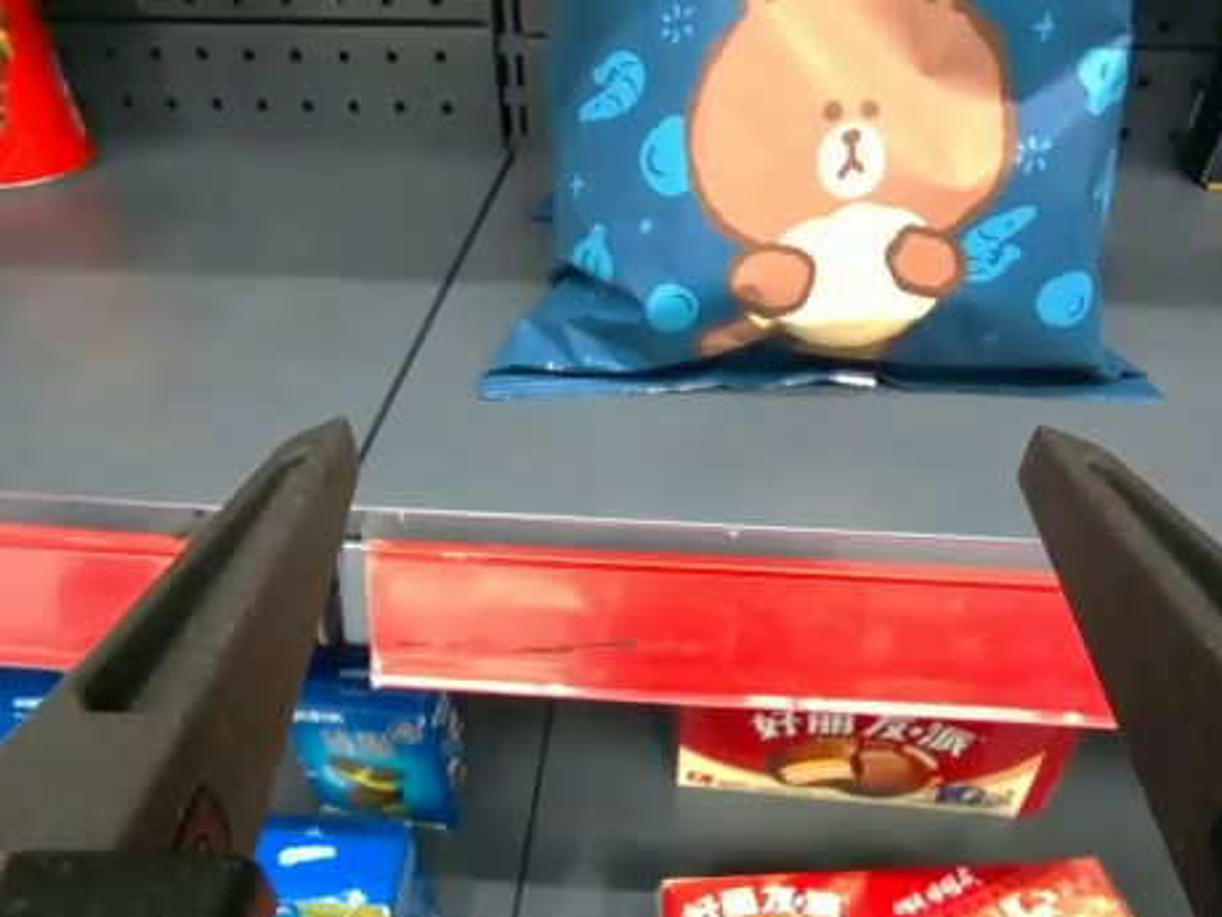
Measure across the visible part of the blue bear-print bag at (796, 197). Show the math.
Real size ~ 17.1 cm
Opposite edges: (553, 199), (1108, 196)
Size in the image = sqrt((1108 - 553)**2 + (199 - 196)**2) = 555 px
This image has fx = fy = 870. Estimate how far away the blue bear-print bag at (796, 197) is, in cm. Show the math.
Distance from the camera = focal length * real size / size in the image = 870 * 17.1 / 555 = 26.8 cm
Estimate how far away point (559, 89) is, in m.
0.283
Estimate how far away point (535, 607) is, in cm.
24.3
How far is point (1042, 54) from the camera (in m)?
0.249
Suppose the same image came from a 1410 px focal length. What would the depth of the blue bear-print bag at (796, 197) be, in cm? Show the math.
Distance from the camera = focal length * real size / size in the image = 1410 * 17.1 / 555 = 43.4 cm
